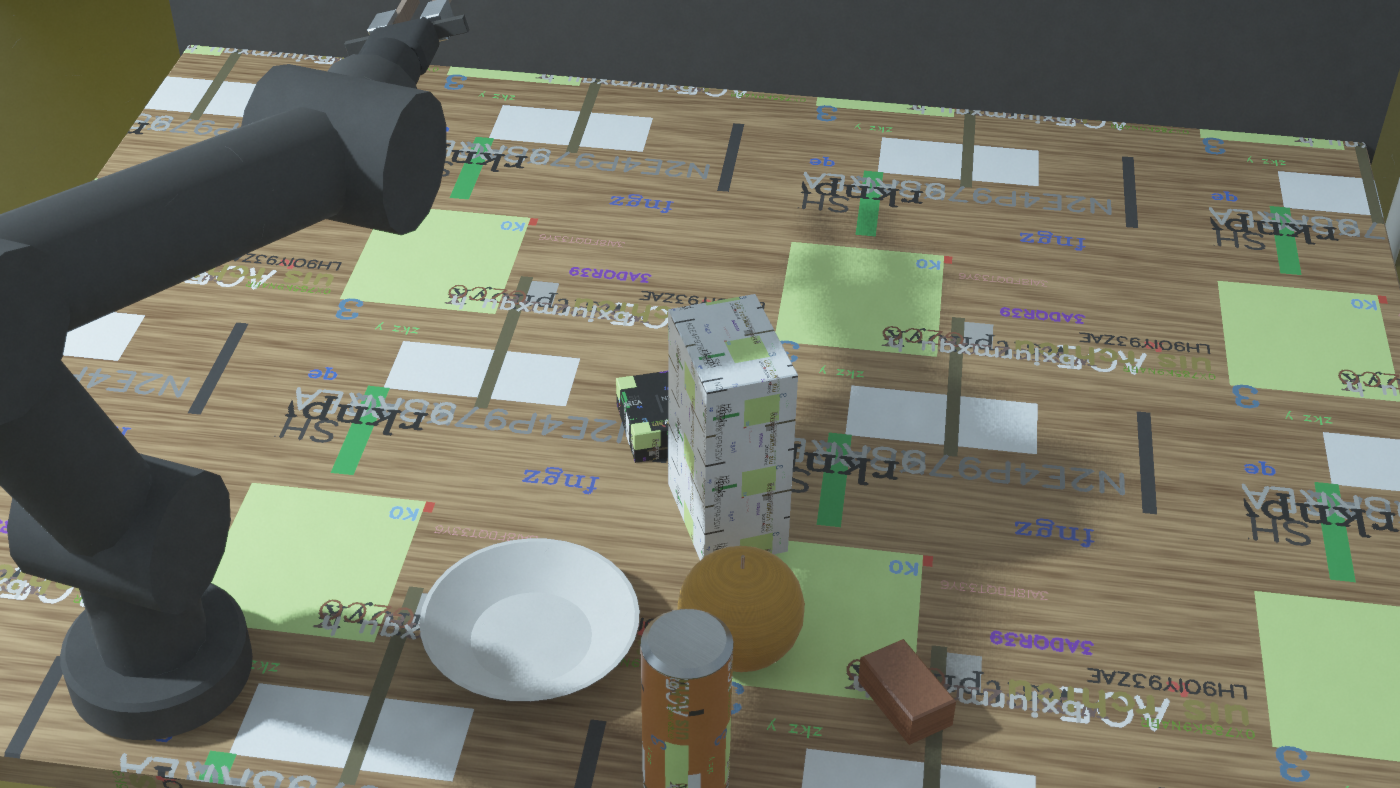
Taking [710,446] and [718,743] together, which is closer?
[718,743]

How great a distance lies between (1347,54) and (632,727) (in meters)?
0.936

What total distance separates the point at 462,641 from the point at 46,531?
0.914 ft

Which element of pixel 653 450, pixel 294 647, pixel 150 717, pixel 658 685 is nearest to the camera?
pixel 658 685

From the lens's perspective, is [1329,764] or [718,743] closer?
[718,743]

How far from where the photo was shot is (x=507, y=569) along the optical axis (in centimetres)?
125.4

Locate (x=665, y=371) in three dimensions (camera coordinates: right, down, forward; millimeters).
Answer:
(-26, -17, 1392)

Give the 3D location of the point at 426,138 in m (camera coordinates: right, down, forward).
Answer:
(-0.168, -0.157, 1.126)

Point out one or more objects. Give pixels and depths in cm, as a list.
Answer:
- block [906, 691]: 116.0 cm
- can [686, 700]: 104.4 cm

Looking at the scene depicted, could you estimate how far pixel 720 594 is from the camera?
1.161m

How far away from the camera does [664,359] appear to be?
1.448m

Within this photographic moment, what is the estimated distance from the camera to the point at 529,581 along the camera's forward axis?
1.254 meters

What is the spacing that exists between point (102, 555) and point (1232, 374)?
85.9 centimetres

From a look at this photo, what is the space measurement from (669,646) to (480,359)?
1.522 ft

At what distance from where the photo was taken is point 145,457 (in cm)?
110.1

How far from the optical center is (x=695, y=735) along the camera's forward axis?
1065 mm

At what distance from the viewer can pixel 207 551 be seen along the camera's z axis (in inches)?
44.09

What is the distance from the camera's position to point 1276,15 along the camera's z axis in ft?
5.340
